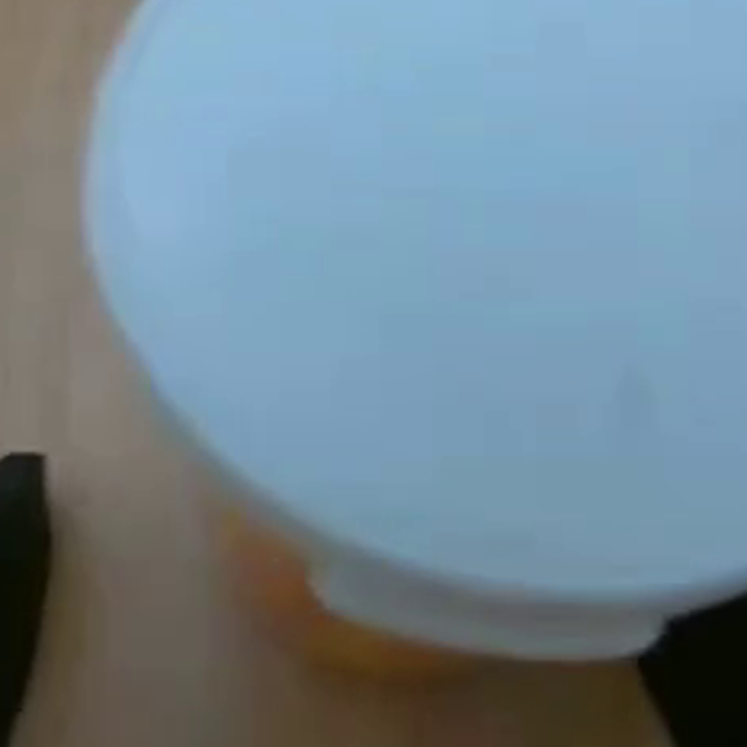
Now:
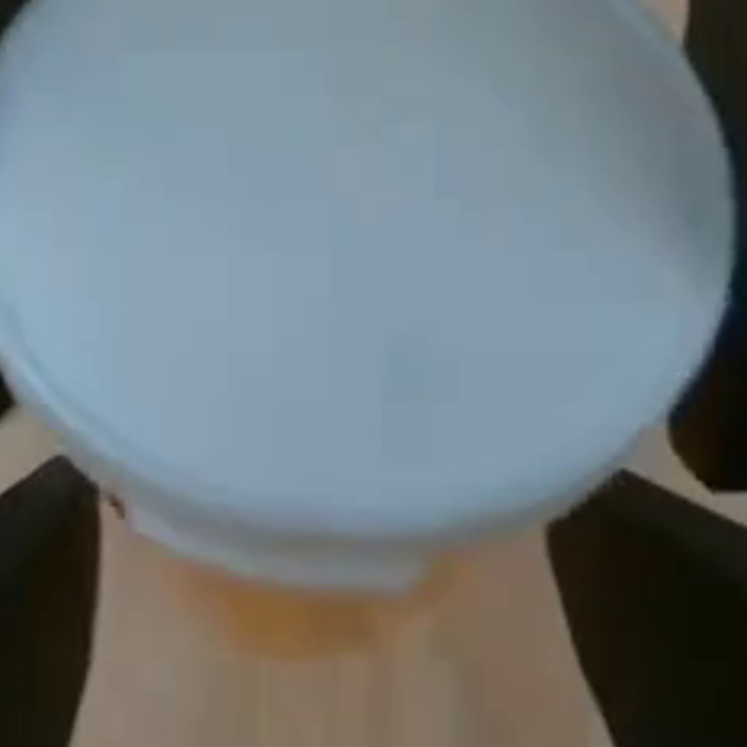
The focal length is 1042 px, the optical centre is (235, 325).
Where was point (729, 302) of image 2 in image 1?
moved
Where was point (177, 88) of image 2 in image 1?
out of view
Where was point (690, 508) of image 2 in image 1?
on the gripper
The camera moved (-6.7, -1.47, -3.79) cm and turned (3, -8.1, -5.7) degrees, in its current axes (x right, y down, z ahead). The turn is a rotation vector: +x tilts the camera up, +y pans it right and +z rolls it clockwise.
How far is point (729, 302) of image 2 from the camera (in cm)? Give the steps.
Match in image 1: it moved, so can't triangulate
Depth ≈ 5.8 cm
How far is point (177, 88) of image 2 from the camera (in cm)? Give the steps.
Match in image 1: out of view, so can't triangulate
Depth ≈ 6.2 cm
